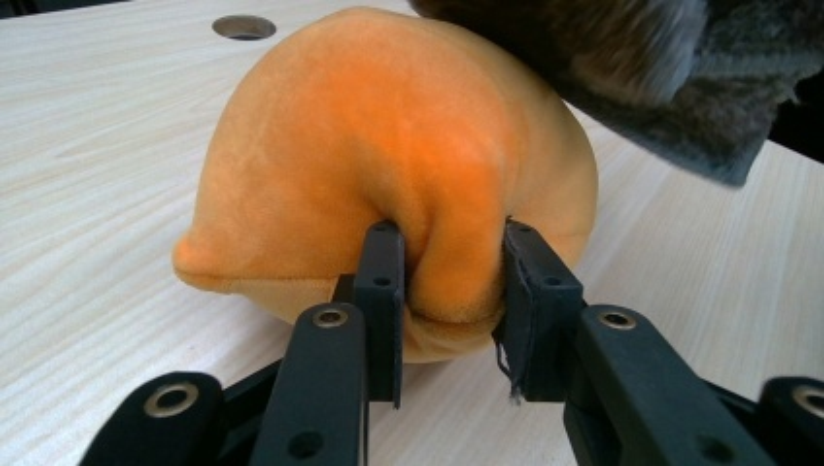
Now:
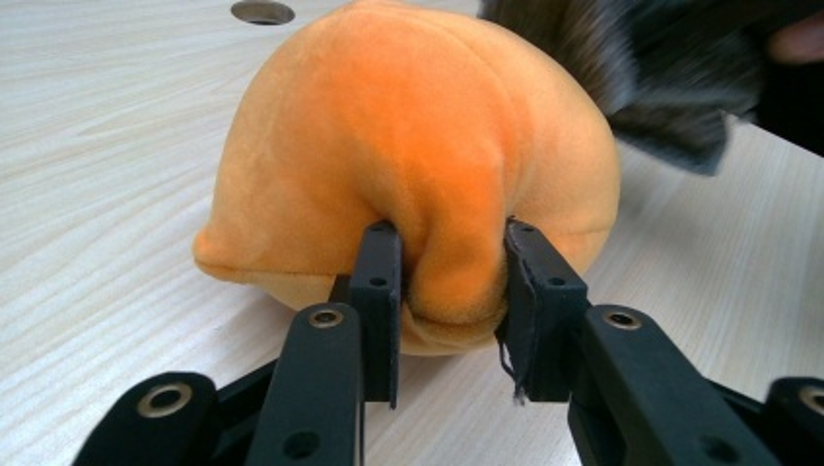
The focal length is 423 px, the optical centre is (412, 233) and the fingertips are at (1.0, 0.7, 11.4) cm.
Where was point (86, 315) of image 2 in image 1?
[59, 338]
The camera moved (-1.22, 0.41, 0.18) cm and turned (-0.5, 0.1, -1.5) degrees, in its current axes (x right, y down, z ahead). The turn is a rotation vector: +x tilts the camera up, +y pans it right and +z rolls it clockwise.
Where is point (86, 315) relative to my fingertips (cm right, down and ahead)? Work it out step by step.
Match in image 1: (59, 338)
Lens distortion: small
Corrected for the turn = (59, 338) rotated by (0.5, -0.1, 1.5) degrees = (56, 325)
Shift in x = 56 - 86 = -30 px
Pixels from centre = 56 - 412 = -356 px
Depth = (focal length * move right - pixels from centre * move ahead) / shift = (423 * (-1.22) - (-356) * 0.18) / (-30) = (-516.06 - (-64.08)) / (-30) = -451.98 / (-30) = 15.1 cm
Right of the camera: about -11.8 cm
Down from the camera: about 3.0 cm
Offset = (right, down, depth) - fingertips = (-11.8, 3.0, 15.1) - (1.0, 0.7, 11.4) = (-12.8, 2.3, 3.7) cm
Between the fingers? no
